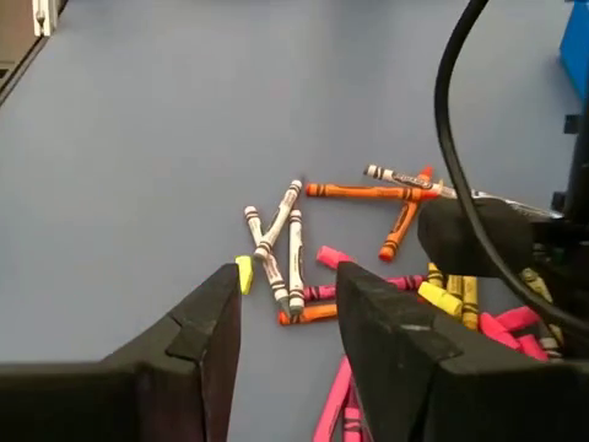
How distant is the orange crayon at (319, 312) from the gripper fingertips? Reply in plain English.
About 146 mm.
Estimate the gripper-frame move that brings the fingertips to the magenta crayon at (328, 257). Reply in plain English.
It's 43 mm to the right, 61 mm down and 145 mm forward in the gripper's frame.
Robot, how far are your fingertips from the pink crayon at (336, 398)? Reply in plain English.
It measures 140 mm.
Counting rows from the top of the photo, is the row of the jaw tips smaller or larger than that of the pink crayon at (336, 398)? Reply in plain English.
The row number is smaller for the jaw tips.
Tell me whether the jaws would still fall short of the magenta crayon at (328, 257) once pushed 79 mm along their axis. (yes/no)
Yes
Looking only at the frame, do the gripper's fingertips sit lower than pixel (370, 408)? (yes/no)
No.
